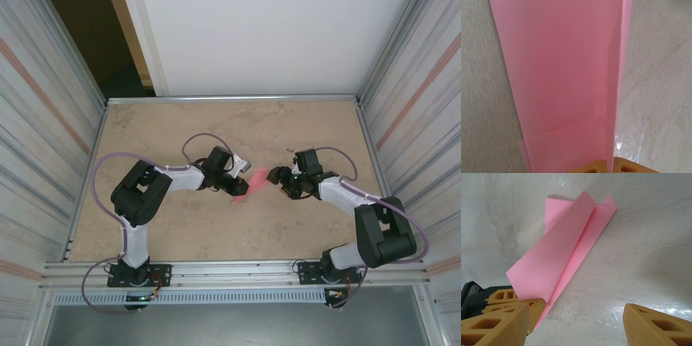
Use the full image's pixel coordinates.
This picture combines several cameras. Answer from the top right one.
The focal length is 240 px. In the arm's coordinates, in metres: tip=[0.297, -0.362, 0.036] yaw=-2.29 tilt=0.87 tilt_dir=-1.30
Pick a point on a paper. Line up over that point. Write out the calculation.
Paper: pixel (565, 46)
Spot straight below the gripper: (587, 164)
Offset right in the image ≈ -0.013 m
Offset up in the image ≈ 0.053 m
Image right, in the arm's axes = (cos(yaw), sin(yaw)) = (cos(-2.29), sin(-2.29)) = (-0.659, -0.752)
Image up, in the arm's axes = (-sin(yaw), cos(yaw)) = (0.752, -0.659)
Move = offset right · image right + offset up · image up = -0.013 · (-0.659, -0.752) + 0.053 · (0.752, -0.659) = (0.048, -0.025) m
Target = tip + move = (0.297, -0.362) + (0.048, -0.025) = (0.345, -0.387) m
Distance to move = √(0.048² + (-0.025)²) = 0.054 m
Lined up already (within 0.02 m)? 0.054 ≥ 0.02, so no
